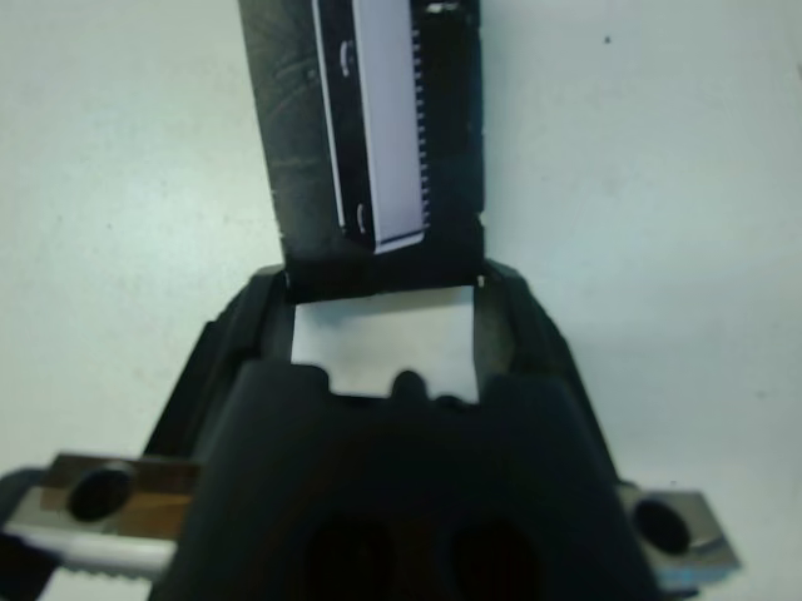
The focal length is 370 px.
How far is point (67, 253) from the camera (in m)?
0.126
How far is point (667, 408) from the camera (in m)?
0.129
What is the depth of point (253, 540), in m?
0.039
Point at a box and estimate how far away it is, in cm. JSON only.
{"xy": [369, 84], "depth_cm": 9.3}
